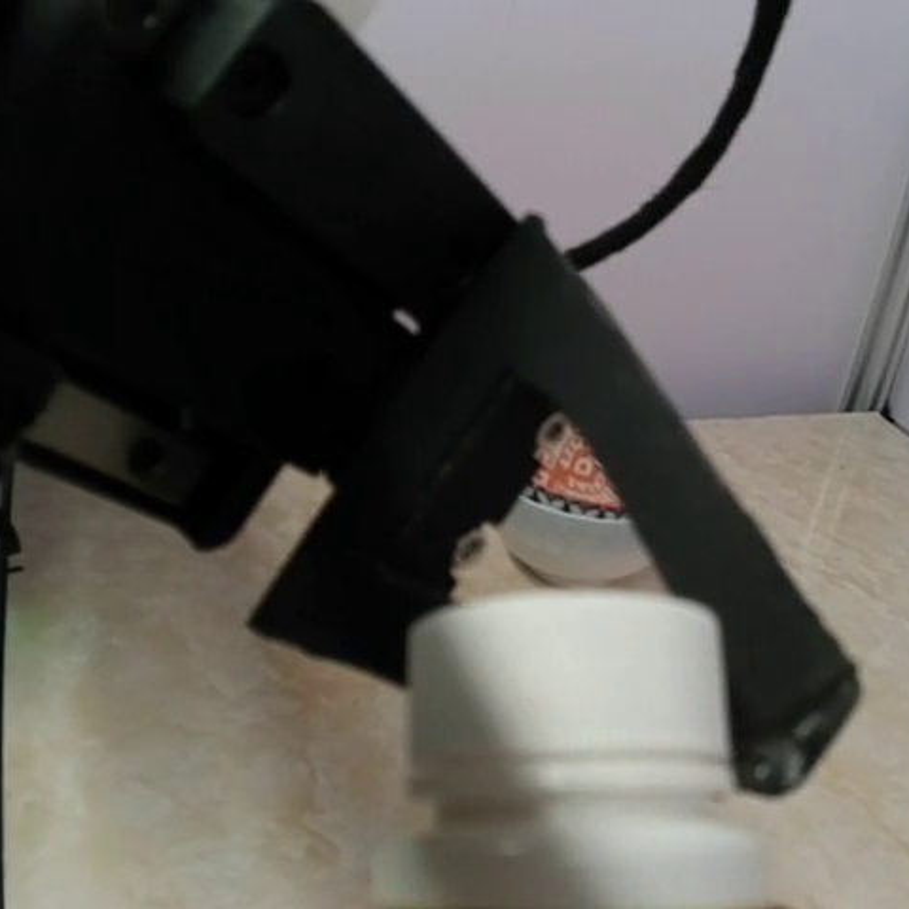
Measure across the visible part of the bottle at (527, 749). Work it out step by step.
Real size ~ 2.5 cm
Endpoints: (411, 749), (728, 749)
Size in the image = 728 - 411 = 317 px
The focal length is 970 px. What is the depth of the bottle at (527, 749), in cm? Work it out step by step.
Distance = focal length * real size / size in the image = 970 * 2.5 / 317 = 7.6 cm
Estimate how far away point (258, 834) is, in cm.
35.0
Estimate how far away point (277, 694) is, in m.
0.421
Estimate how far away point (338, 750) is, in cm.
39.8
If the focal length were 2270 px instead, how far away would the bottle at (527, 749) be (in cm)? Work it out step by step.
Distance = focal length * real size / size in the image = 2270 * 2.5 / 317 = 17.9 cm
